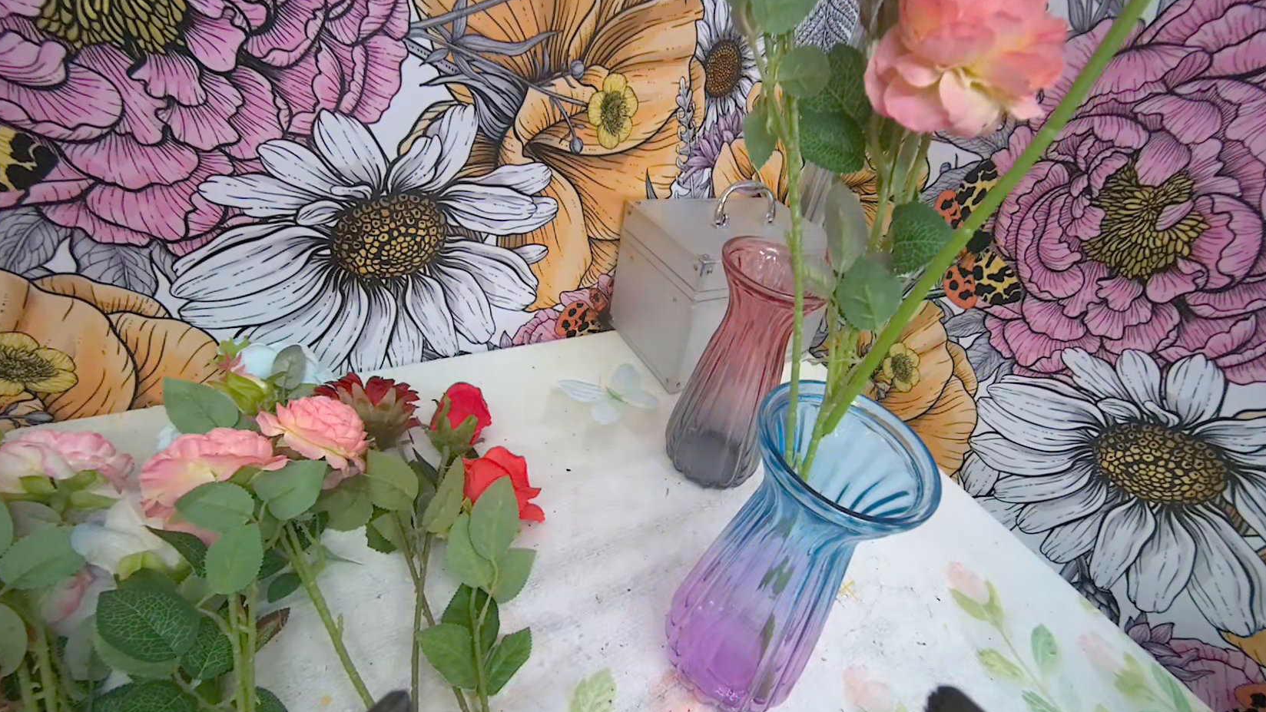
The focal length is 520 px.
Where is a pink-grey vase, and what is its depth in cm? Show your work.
Pixel: (711, 422)
Edges: (701, 485), (768, 240)
Span in pixels = √((768 - 701)² + (485 - 240)²) = 254 px
Physical span ≈ 22.8 cm
Depth = focal length × physical span / span in pixels = 520 × 22.8 / 254 = 46.7 cm
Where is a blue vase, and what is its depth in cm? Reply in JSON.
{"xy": [752, 602], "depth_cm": 31.4}
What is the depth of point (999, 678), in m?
0.454
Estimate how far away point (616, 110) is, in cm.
54.8
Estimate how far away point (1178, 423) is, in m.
0.509
